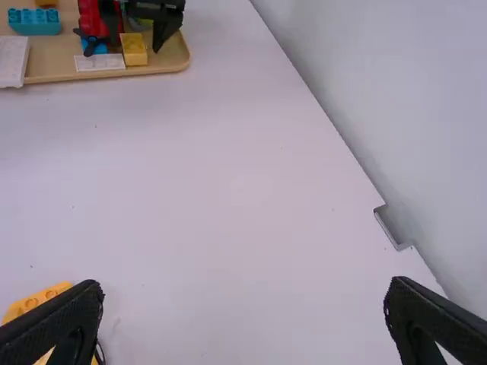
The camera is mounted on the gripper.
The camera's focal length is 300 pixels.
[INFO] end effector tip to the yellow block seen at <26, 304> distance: 10.3 inches
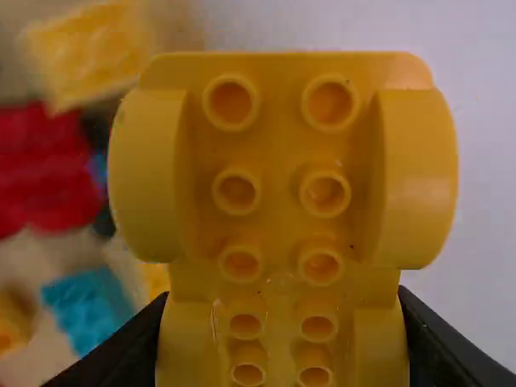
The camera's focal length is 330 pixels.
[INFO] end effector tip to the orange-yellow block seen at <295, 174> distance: 1.9 inches
